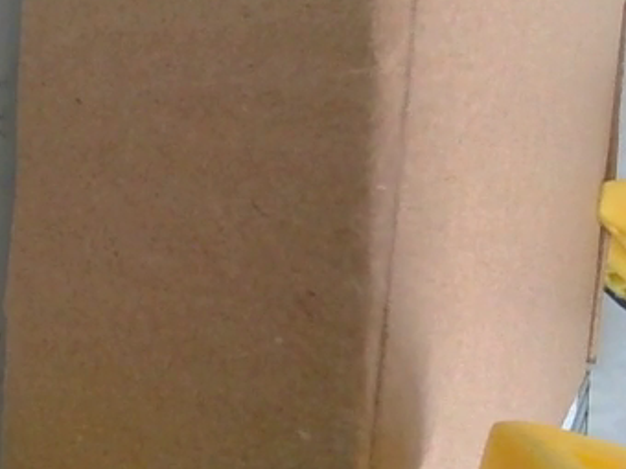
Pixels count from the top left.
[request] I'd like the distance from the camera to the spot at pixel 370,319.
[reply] About 7.9cm.
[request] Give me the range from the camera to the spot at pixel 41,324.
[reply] About 9.3cm.
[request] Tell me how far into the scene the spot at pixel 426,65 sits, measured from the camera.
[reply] About 8.8cm.
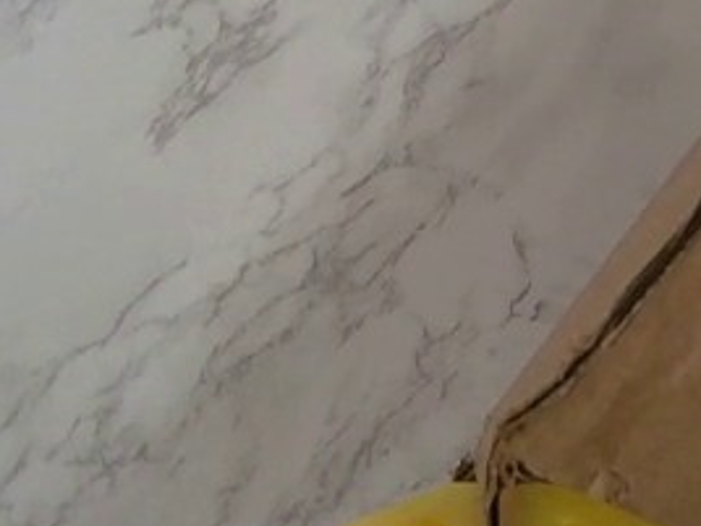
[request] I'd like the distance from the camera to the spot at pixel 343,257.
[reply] About 32.6cm.
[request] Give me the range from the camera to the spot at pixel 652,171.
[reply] About 30.4cm.
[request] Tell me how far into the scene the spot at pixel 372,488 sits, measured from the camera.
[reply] About 29.0cm.
